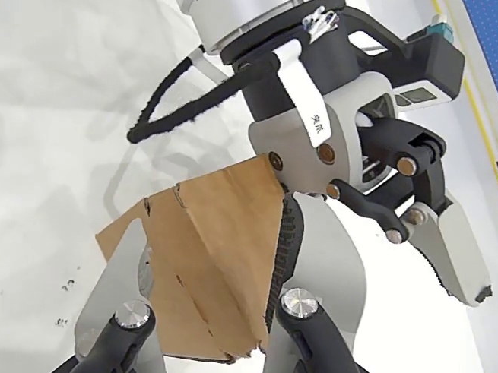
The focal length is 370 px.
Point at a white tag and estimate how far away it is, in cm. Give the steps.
Location: (295, 79)
Endpoints: (282, 45), (324, 140)
Apparent span = sqrt((324 - 282)^2 + (140 - 45)^2) = 104 px
True span ≈ 4.4 cm
Distance = focal length * true span / apparent span = 370 * 4.4 / 104 = 15.7 cm
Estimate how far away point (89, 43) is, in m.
0.242
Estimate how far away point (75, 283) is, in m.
0.205
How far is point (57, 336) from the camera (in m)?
0.195
